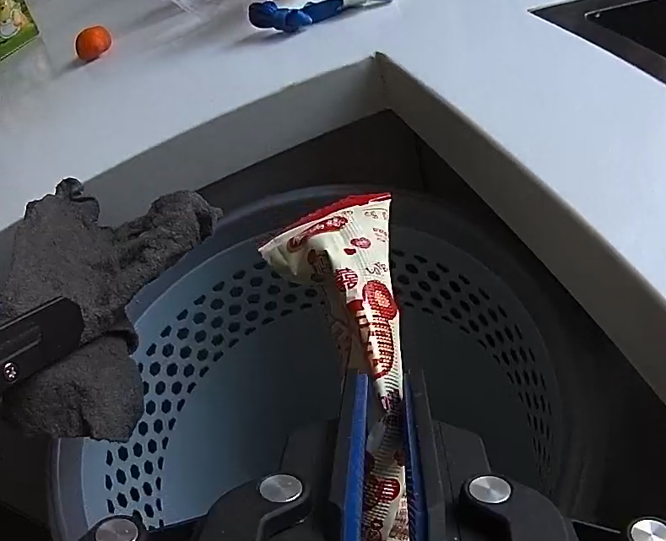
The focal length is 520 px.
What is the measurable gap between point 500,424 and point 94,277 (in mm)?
252

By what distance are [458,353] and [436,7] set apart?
0.22 meters

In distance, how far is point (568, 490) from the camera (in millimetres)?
157

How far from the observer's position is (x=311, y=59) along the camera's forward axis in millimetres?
271

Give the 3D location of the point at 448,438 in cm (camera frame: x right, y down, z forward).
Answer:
(2.1, 3.2, 9.3)

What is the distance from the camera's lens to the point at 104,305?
175 millimetres

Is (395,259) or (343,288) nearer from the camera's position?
(343,288)

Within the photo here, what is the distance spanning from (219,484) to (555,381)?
264 mm

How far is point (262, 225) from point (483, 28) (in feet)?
0.55

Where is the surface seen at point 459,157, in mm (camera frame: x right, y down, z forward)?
(56, -50, 221)

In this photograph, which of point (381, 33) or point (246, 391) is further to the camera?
point (246, 391)

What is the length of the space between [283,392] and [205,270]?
13.4 cm

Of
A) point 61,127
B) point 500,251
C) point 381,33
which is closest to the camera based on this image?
point 500,251

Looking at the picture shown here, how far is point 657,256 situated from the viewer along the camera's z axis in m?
0.13

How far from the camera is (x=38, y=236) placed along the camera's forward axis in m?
0.18

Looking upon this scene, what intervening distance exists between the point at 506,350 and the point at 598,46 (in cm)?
17.0

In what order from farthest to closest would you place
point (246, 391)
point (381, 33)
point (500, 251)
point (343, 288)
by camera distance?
point (246, 391), point (381, 33), point (500, 251), point (343, 288)

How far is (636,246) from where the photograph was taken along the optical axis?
0.14m

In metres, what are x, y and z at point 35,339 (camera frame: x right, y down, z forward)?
(-0.093, 0.021, 0.141)

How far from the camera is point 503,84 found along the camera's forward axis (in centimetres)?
21.0

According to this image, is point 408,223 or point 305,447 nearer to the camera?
point 305,447

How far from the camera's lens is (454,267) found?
27.3 centimetres

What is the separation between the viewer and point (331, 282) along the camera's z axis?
141 millimetres
